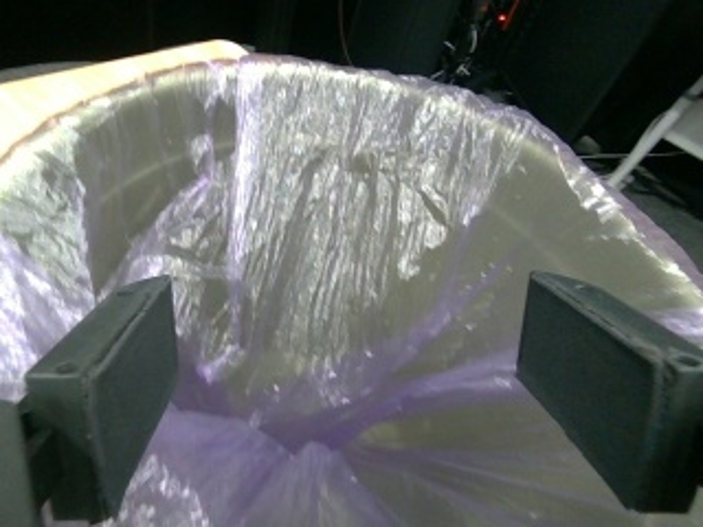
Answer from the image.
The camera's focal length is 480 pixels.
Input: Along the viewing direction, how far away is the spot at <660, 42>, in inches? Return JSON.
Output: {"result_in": 57.5}
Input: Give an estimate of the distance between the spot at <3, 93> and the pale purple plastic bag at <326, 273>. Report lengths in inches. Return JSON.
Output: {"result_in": 17.4}
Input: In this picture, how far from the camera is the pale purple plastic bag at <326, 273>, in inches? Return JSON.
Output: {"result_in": 6.9}
